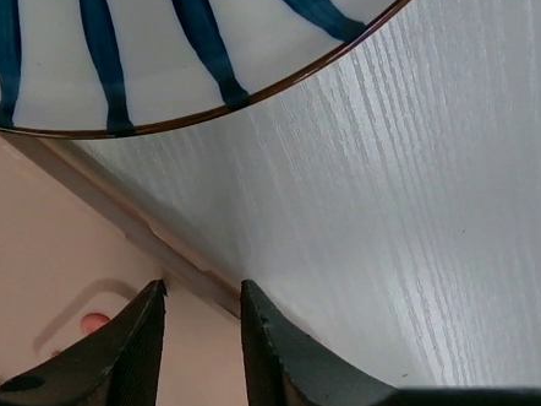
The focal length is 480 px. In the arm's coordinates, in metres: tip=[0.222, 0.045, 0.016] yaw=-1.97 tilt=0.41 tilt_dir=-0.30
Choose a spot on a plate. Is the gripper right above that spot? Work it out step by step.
Plate: pixel (80, 31)
Where the gripper would land: (200, 280)
Gap right in the image ≈ -0.028 m
Gap up in the image ≈ 0.074 m
Image right, in the arm's axes = (cos(yaw), sin(yaw)) = (cos(-1.97), sin(-1.97)) = (-0.389, -0.921)
Image up, in the arm's axes = (-sin(yaw), cos(yaw)) = (0.921, -0.389)
Move = gap right × image right + gap up × image up = -0.028 × (-0.389, -0.921) + 0.074 × (0.921, -0.389) = (0.079, -0.003) m
New position = tip + move = (0.222, 0.045) + (0.079, -0.003) = (0.301, 0.042) m
Distance to move = √(0.079² + (-0.003)²) = 0.079 m
Lined up (within 0.02 m)? 0.079 ≥ 0.02, so no
